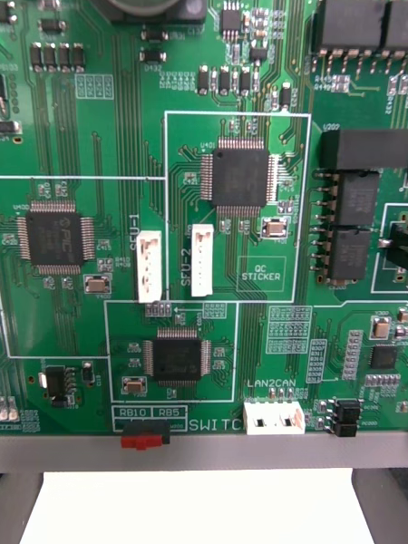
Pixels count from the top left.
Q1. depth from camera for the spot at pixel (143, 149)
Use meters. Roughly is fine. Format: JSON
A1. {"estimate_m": 0.06}

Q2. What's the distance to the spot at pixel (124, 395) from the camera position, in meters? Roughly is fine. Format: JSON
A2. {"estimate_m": 0.08}

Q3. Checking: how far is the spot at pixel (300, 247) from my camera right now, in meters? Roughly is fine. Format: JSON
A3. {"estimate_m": 0.07}

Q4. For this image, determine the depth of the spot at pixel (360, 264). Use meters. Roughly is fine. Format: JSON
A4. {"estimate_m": 0.07}

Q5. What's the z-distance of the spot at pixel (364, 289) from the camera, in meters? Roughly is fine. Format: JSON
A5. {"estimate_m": 0.07}

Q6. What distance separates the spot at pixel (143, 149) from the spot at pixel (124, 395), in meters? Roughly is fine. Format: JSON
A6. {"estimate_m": 0.05}

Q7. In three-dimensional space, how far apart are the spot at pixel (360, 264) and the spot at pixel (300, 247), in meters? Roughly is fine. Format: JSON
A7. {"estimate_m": 0.01}

